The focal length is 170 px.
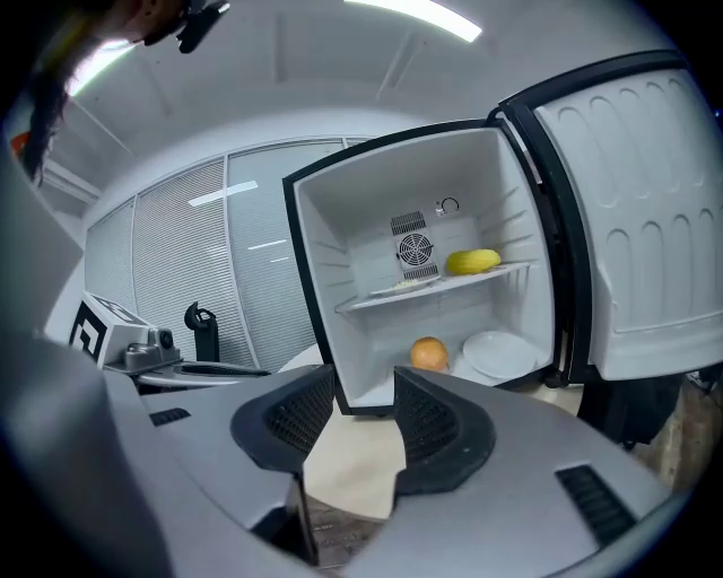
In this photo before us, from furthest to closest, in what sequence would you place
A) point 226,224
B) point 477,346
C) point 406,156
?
point 226,224
point 477,346
point 406,156

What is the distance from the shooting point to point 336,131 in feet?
4.478

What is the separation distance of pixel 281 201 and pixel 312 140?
722 mm

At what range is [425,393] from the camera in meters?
0.068

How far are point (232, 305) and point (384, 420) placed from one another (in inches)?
51.00

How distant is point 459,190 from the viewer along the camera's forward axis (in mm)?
367

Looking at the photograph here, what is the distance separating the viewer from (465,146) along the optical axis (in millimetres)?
221

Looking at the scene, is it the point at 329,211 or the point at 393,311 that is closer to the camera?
the point at 329,211

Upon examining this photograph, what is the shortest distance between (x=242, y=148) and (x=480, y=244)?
1.957 meters

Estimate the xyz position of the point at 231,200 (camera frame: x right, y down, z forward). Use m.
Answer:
(-1.086, -0.704, 1.109)

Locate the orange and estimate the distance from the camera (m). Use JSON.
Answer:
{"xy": [427, 352], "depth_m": 0.283}

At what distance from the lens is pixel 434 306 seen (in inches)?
16.75

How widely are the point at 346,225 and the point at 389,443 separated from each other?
48.0 cm

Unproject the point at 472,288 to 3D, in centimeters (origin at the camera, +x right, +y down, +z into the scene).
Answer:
(28.3, 0.7, 39.8)

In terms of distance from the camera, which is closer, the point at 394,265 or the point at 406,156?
the point at 406,156

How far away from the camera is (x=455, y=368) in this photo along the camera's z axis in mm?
282

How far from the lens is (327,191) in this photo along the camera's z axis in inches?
11.59

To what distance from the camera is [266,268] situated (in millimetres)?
1158
